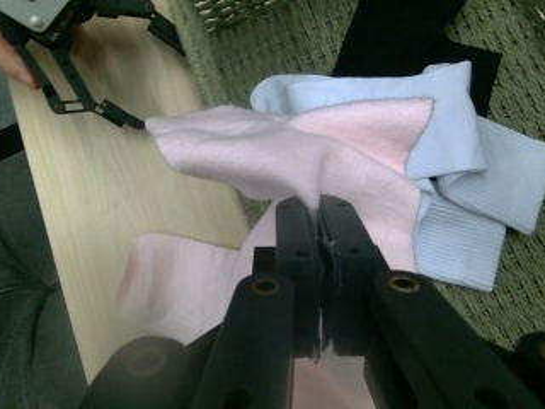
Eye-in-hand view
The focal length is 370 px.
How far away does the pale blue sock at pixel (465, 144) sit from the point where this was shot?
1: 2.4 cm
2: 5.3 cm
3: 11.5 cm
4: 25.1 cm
4
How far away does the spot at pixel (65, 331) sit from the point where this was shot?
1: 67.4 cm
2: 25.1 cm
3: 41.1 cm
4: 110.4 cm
3
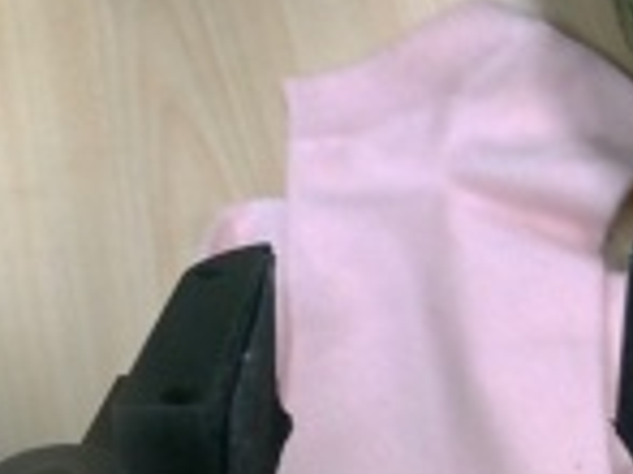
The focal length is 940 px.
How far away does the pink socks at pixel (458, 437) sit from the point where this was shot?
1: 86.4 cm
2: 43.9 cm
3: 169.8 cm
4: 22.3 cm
4
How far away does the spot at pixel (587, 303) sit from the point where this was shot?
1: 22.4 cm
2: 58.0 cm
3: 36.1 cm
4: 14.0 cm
1
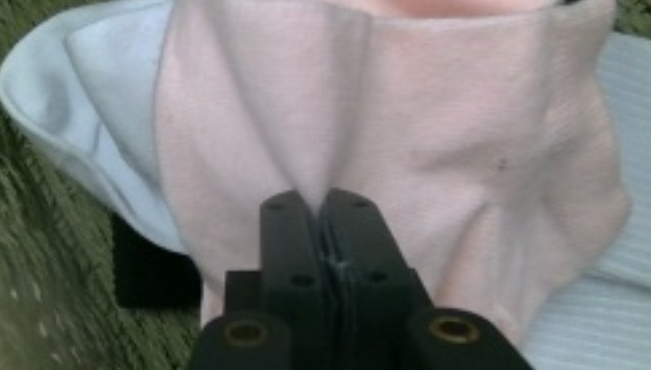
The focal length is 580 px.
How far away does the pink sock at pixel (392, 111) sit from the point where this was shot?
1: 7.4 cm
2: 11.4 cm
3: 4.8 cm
2
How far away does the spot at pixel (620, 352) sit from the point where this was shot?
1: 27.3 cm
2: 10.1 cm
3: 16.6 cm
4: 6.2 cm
3
